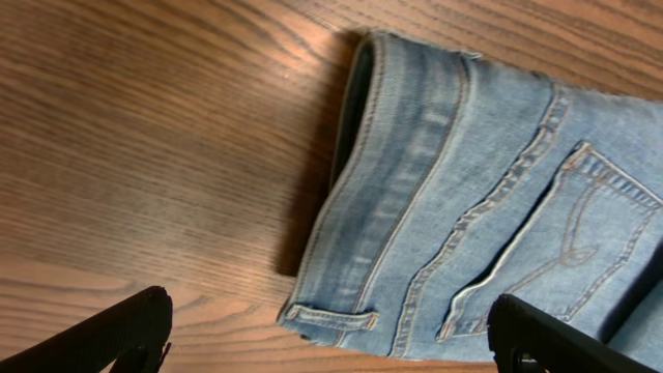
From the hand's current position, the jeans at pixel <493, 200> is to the right.
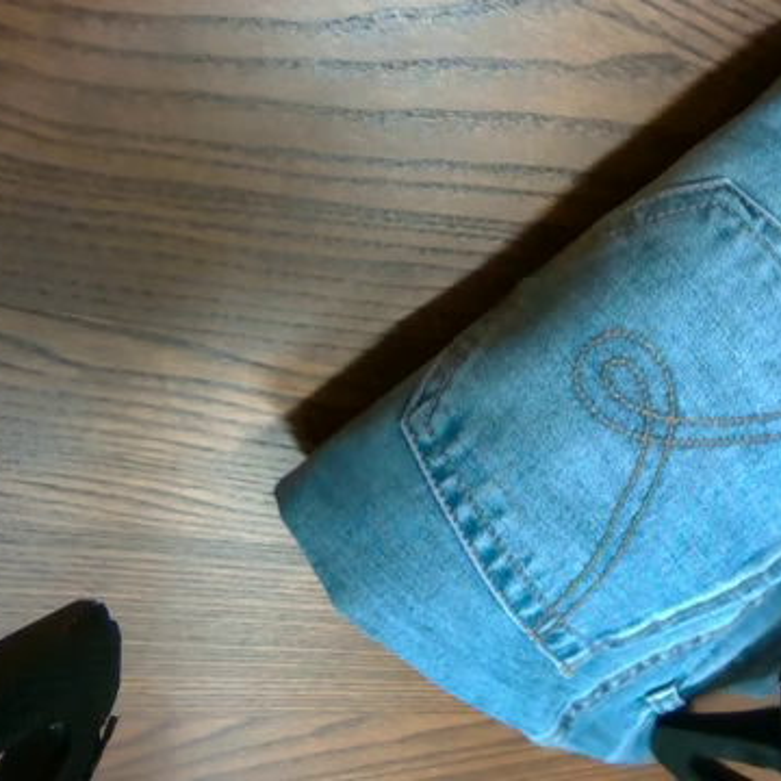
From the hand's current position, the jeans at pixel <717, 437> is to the right.
